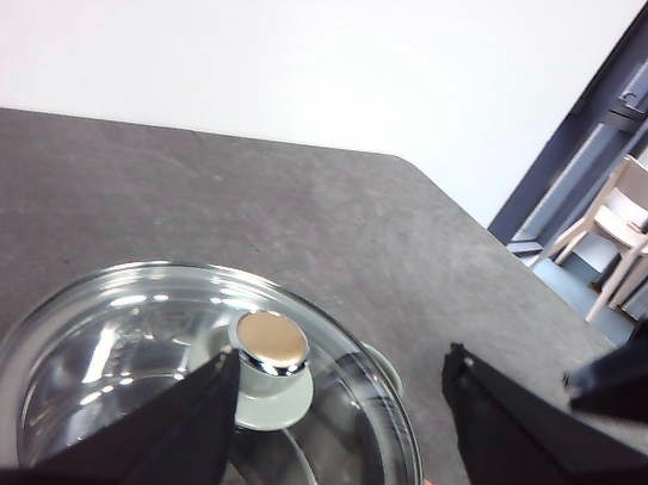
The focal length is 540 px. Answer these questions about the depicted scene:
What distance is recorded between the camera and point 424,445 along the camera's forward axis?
0.55m

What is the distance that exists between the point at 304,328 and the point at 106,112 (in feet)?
1.73

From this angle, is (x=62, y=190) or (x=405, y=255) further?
(x=405, y=255)

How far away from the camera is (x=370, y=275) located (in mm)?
763

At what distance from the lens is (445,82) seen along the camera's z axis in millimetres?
1167

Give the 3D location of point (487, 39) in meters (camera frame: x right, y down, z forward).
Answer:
(0.348, -0.432, 1.156)

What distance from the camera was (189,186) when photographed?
74.2 centimetres

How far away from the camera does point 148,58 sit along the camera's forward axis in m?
0.75

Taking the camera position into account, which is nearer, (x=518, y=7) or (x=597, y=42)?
(x=518, y=7)

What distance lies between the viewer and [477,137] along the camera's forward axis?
137.7 cm

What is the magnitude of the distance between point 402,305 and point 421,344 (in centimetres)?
7.2

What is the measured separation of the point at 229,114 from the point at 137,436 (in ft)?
2.78

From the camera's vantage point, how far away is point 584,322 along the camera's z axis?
0.95 metres

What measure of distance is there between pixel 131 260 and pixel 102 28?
0.32 meters

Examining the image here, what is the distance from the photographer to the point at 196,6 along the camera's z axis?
2.431ft

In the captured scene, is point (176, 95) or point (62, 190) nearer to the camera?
point (62, 190)

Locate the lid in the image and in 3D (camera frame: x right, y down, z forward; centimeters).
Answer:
[131,361], at (-12.6, 7.9, 36.0)

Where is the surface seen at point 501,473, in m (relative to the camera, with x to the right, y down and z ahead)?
(0.032, 0.042, 0.096)
